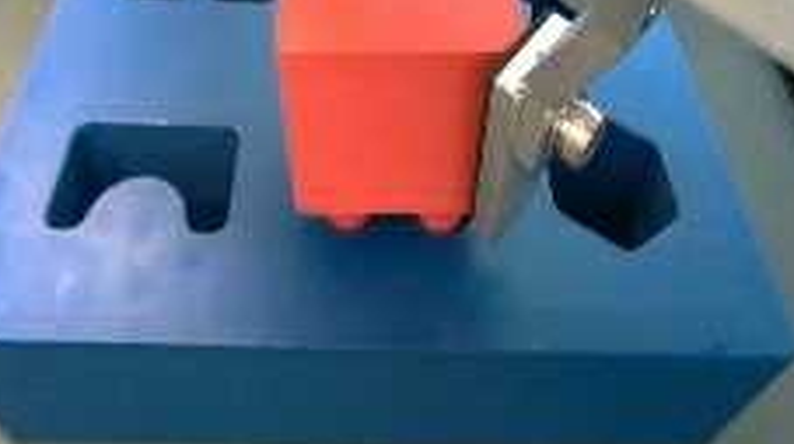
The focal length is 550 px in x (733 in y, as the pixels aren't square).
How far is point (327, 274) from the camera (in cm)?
14.6
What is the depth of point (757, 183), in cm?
24.0
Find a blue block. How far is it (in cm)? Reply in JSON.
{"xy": [131, 256], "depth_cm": 14.4}
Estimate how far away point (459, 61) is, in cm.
11.4
